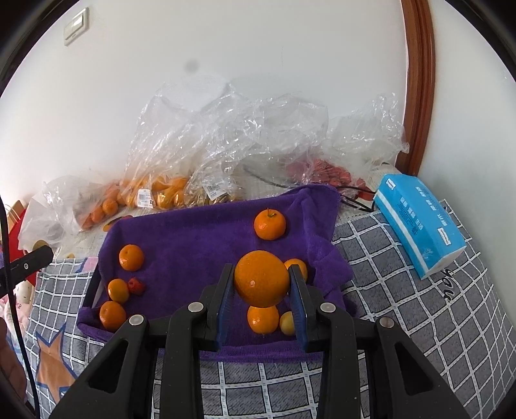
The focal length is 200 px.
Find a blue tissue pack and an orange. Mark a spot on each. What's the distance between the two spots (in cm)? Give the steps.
Blue tissue pack: at (429, 234), depth: about 17.7 cm
Orange: at (262, 284), depth: about 9.9 cm
Offset in the image plane: about 20.3 cm
Depth offset = 17.7 - 9.9 = 7.8 cm
Distance = sqrt(offset in the image plane^2 + depth offset^2) = sqrt(20.3^2 + 7.8^2) = 21.7 cm
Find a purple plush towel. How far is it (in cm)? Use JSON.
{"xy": [187, 246], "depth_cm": 28.0}
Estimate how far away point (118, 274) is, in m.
0.246
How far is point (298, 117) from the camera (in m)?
0.206
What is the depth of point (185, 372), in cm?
4.3
